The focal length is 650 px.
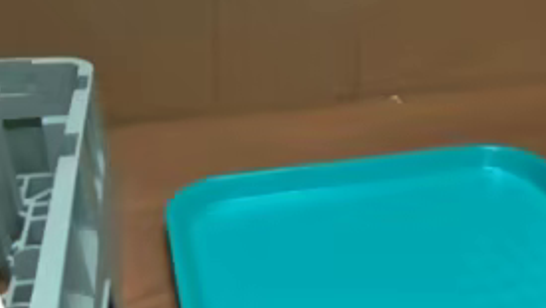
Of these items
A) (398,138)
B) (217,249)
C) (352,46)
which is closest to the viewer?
(217,249)

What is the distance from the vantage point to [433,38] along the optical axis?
2.192ft

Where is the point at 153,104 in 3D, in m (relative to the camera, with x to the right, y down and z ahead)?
(-0.108, -0.045, 0.616)

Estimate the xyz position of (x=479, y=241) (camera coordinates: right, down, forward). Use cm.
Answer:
(14.0, 5.9, 42.4)

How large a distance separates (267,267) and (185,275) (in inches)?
2.04

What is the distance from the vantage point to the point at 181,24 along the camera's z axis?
23.31 inches

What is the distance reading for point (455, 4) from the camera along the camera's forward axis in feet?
2.159

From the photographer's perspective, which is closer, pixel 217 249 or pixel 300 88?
pixel 217 249

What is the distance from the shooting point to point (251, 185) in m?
0.481

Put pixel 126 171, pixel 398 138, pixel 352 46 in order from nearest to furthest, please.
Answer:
pixel 126 171 < pixel 398 138 < pixel 352 46

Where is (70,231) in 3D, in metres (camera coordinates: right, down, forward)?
(-0.083, 0.032, 0.273)

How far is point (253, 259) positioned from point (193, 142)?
19.5 cm

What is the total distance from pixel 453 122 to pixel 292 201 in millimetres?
226

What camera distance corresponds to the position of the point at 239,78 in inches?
24.73

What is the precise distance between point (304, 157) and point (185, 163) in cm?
9.9

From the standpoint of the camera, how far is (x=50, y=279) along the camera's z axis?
0.775 ft

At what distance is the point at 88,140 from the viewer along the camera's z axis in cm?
36.9

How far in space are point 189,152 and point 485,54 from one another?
13.64 inches

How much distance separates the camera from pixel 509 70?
28.08 inches

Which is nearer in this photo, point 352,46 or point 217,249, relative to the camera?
point 217,249

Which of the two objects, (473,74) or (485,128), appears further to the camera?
(473,74)

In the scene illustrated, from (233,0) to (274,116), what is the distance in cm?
11.2

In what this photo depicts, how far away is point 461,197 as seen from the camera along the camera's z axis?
1.566 feet
